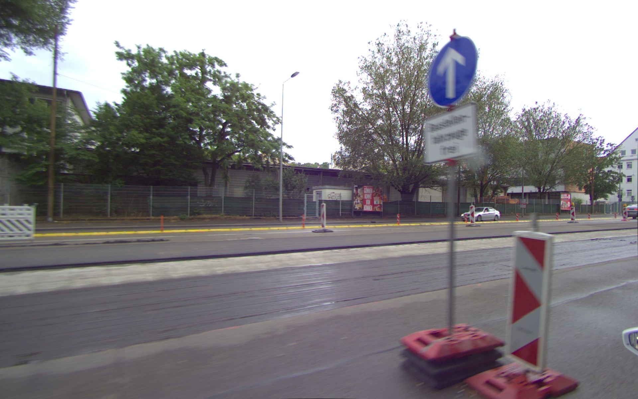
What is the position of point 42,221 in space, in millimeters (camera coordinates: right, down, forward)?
(-16288, 1094, 19090)

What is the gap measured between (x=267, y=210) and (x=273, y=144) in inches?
213

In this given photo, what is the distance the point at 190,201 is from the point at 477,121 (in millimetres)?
24559

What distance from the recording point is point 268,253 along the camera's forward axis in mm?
8709

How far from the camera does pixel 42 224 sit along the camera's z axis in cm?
1729

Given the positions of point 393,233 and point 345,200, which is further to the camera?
point 345,200

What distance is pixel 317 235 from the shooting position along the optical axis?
1176 centimetres

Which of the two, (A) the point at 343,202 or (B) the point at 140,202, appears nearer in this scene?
(B) the point at 140,202

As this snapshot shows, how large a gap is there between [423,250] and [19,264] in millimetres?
9612

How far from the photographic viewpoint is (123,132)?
2331 cm

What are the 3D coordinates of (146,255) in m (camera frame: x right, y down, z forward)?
(-4.09, 1.21, 7.63)

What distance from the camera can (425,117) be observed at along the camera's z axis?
3152 mm

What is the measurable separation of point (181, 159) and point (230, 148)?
12.4 feet

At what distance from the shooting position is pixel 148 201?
23.2m

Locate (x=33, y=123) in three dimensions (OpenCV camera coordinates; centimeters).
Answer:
(-2079, -541, 2357)

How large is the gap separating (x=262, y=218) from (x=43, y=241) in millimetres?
17004

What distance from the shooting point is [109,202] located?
22368 mm

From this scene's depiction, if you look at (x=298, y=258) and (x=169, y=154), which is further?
(x=169, y=154)

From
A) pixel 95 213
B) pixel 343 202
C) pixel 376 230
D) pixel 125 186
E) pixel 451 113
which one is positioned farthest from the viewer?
pixel 343 202

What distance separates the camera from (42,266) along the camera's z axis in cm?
655

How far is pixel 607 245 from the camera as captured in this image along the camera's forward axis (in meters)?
12.0

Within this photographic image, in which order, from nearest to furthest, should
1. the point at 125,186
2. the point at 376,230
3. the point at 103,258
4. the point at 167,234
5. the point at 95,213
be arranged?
the point at 103,258 → the point at 167,234 → the point at 376,230 → the point at 95,213 → the point at 125,186

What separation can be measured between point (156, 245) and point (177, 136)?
18.4 metres
